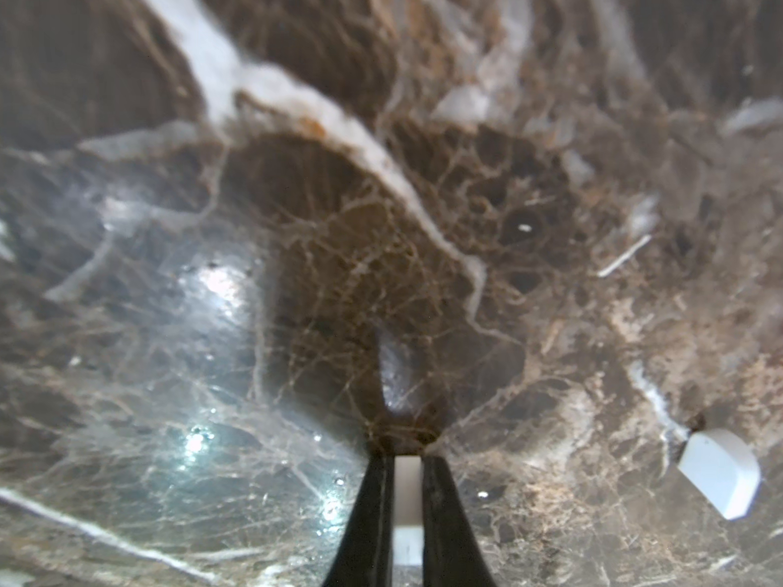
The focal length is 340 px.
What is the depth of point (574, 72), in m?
0.056
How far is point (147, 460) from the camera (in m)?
0.082
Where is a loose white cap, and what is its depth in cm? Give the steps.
Location: (719, 472)
Edge pixels: (700, 491), (749, 446)
Span in the image = √((749 − 700)² + (491 − 446)²) = 67 px
Actual span ≈ 2.1 cm
Depth = focal length × actual span / span in the image = 340 × 2.1 / 67 = 10.7 cm
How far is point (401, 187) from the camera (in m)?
0.061
